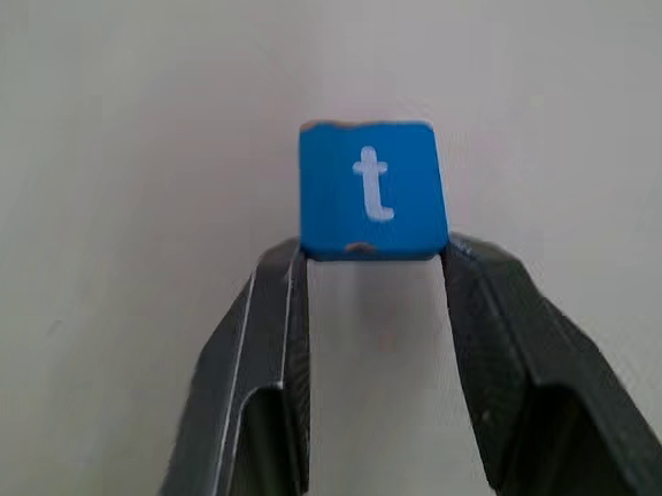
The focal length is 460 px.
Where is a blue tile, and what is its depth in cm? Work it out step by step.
Position in the image: (372, 203)
Endpoints: (300, 191), (442, 189)
Size in the image = √((442 - 300)² + (191 - 189)²) = 142 px
Physical size ≈ 3.0 cm
Distance from the camera = focal length · physical size / size in the image = 460 · 3.0 / 142 = 9.7 cm
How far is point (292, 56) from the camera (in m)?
0.138
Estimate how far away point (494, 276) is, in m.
0.072
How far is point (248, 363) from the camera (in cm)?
6.2
